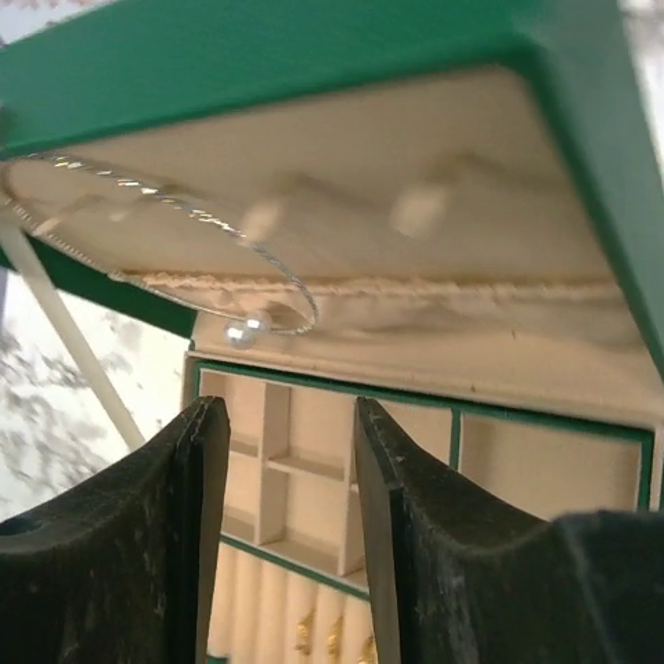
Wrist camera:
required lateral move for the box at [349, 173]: right
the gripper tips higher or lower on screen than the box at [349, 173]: lower
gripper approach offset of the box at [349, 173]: 0.023 meters
